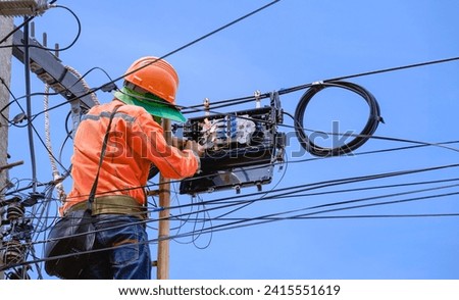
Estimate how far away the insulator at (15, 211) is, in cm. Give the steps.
Endpoints: (13, 203), (13, 221)
Real size ≈ 15.6 cm
Apparent size = 221 - 203 = 18 px
Focal length ≈ 1370 px
Distance = focal length · real size / apparent size = 1370 · 15.6 / 18 = 1187.3 cm
